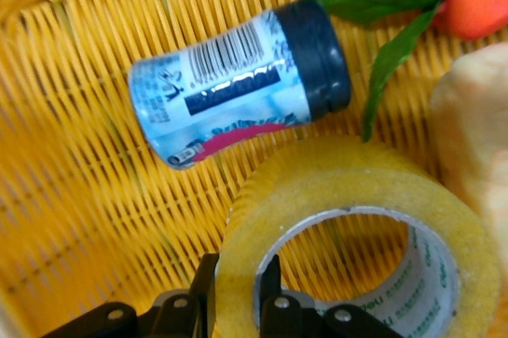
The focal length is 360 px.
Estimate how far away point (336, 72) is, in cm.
13.0
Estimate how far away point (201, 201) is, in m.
0.196
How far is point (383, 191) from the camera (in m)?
0.117
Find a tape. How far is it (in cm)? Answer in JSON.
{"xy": [438, 298], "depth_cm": 13.7}
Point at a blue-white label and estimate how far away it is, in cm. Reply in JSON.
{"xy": [219, 92], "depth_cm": 12.9}
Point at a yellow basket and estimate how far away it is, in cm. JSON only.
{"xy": [80, 223], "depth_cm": 18.6}
